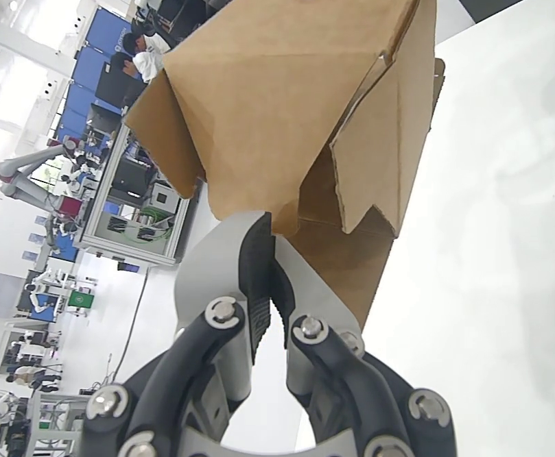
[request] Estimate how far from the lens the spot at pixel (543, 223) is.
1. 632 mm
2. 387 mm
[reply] 2.
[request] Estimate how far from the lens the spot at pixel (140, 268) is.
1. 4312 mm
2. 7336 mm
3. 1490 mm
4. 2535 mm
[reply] 1.
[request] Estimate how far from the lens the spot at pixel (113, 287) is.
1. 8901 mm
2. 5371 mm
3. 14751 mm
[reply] 2.
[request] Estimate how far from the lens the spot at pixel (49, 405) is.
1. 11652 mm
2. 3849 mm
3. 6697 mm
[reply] 2.
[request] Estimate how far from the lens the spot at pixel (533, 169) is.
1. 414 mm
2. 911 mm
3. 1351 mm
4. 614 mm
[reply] 1.
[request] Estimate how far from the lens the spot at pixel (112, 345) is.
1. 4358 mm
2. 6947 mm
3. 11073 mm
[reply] 1.
